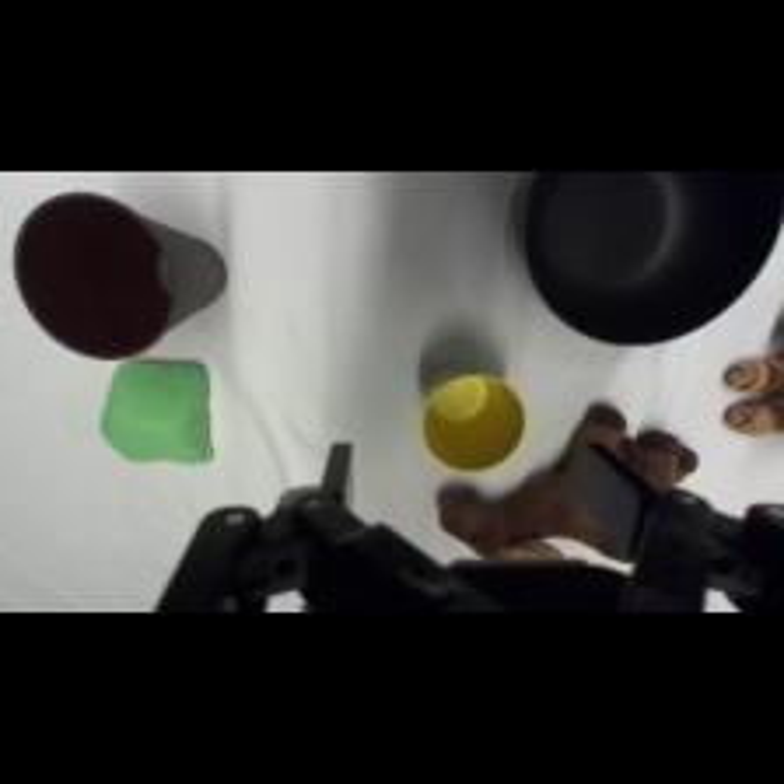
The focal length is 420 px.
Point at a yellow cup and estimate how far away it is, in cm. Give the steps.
Position in the image: (474, 421)
Edges: (425, 423), (523, 423)
Size in pixels = 523 - 425 = 98 px
Real size ≈ 8.3 cm
Distance from the camera = focal length · real size / size in pixels = 420 · 8.3 / 98 = 35.6 cm
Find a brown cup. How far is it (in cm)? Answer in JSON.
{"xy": [110, 271], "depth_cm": 31.3}
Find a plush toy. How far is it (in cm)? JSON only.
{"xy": [554, 502], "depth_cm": 37.4}
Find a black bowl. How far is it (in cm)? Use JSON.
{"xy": [652, 250], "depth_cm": 35.1}
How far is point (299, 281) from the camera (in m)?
0.37
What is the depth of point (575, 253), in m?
0.35
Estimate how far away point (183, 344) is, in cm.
38.6
